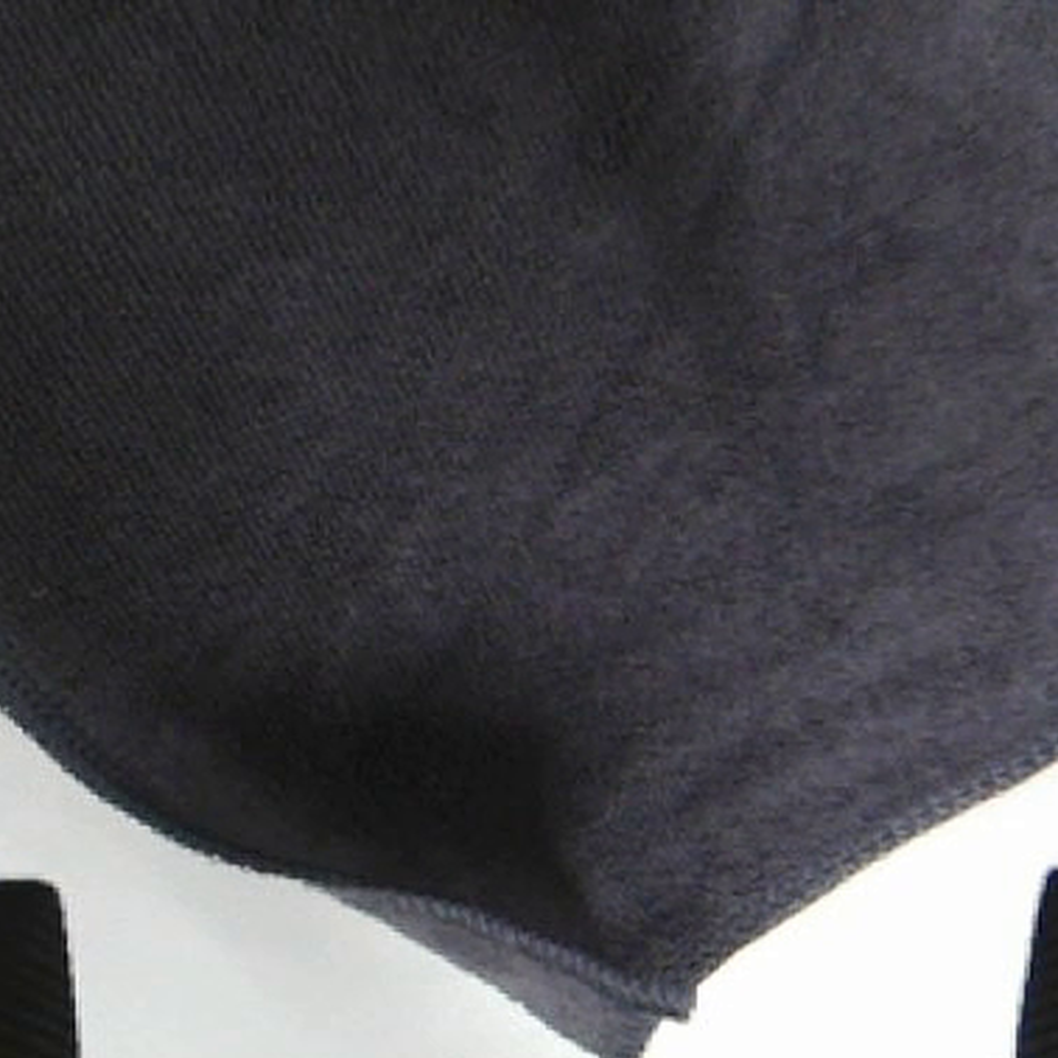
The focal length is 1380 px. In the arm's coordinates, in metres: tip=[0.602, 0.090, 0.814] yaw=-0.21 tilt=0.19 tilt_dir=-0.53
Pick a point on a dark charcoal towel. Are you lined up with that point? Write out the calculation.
Dark charcoal towel: pixel (544, 474)
Going straight down, the gripper lands at: (442, 613)
Error right in the picture ≈ 0.014 m
Error up in the picture ≈ 0.019 m
Picture right, in the arm's axes = (cos(yaw), sin(yaw)) = (cos(-0.21), sin(-0.21)) = (0.978, -0.208)
Picture up, in the arm's axes = (-sin(yaw), cos(yaw)) = (0.208, 0.978)
Move = error right × picture right + error up × picture up = 0.014 × (0.978, -0.208) + 0.019 × (0.208, 0.978) = (0.018, 0.016) m
Target = tip + move = (0.602, 0.090) + (0.018, 0.016) = (0.620, 0.106) m
Distance to move = √(0.018² + 0.016²) = 0.024 m
Lined up (within 0.02 m)? 0.024 ≥ 0.02, so no
